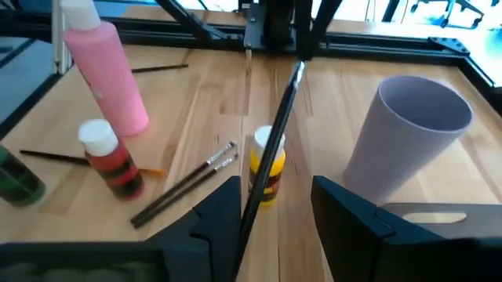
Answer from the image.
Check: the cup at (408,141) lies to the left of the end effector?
no
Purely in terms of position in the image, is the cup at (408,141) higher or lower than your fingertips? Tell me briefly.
In the image, the cup at (408,141) appears higher than the fingertips.
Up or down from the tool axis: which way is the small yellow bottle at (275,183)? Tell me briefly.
You'd move down.
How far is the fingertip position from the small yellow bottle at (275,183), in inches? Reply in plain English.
Straight-line range from the fingertips to the small yellow bottle at (275,183): 5.9 in.
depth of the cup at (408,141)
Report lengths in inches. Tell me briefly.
The cup at (408,141) sits 8.2 in from the camera.
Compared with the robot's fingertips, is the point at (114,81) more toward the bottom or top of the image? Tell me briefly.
The point at (114,81) is closer to the top edge than the robot's fingertips.
